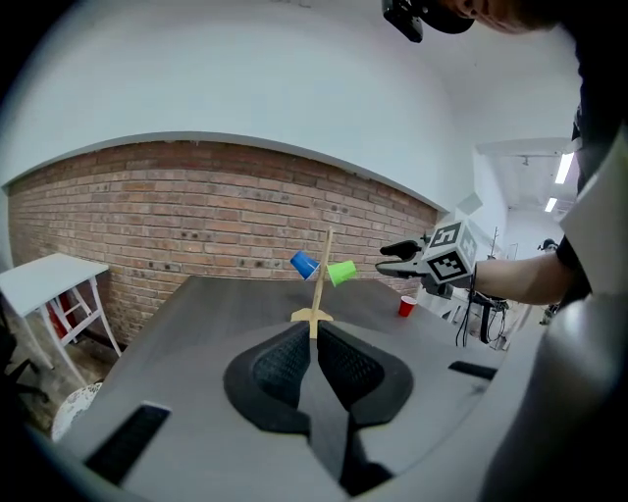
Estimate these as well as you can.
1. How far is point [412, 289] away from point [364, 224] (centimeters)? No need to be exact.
About 97 centimeters apart.
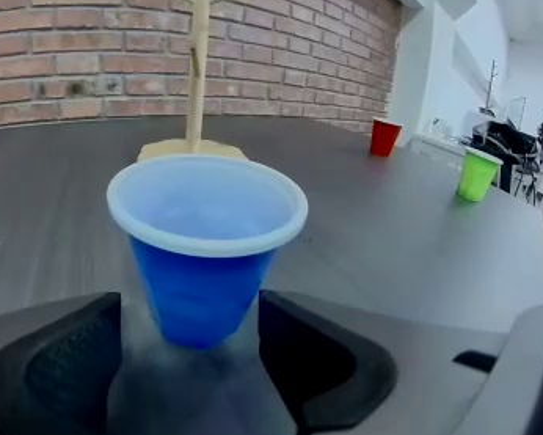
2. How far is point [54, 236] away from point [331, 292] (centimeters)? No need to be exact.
About 21 centimeters apart.
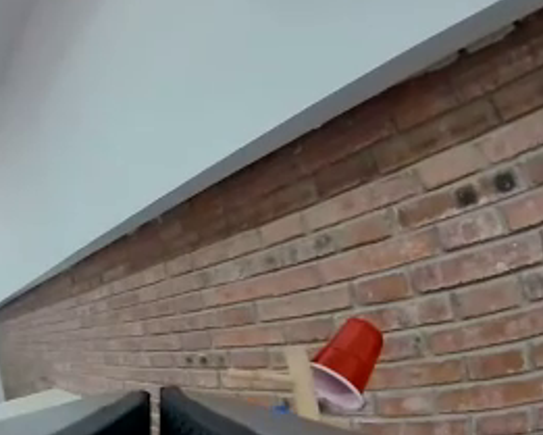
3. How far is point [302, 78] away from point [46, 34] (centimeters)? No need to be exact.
About 156 centimeters apart.
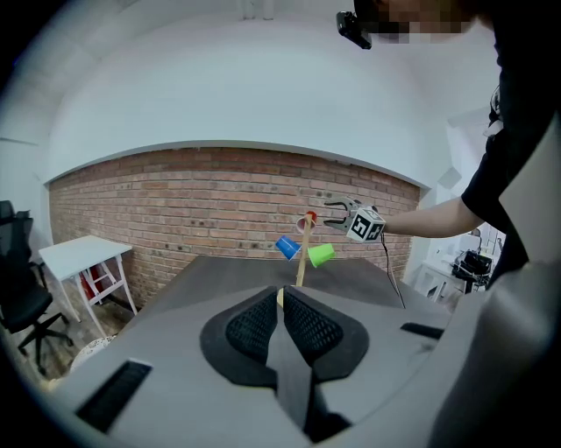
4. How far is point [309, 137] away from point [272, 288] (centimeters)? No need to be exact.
About 77 centimeters apart.
